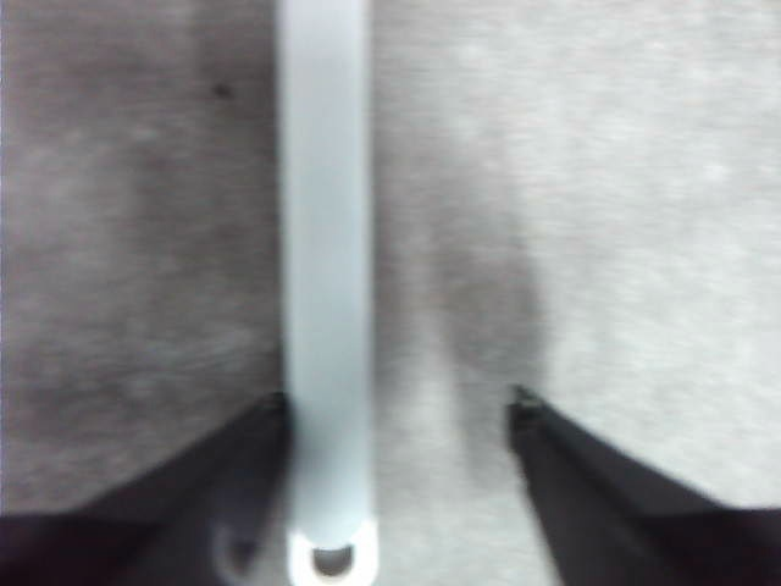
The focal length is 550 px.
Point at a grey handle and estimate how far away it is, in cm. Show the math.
Position in the image: (323, 281)
Endpoints: (284, 293), (372, 292)
Apparent size = √((372 − 284)² + (293 − 292)²) = 88 px
True size ≈ 1.9 cm
Distance = focal length × true size / apparent size = 550 × 1.9 / 88 = 11.9 cm
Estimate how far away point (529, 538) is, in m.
0.149
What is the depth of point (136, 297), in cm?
12.4
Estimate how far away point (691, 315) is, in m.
0.172
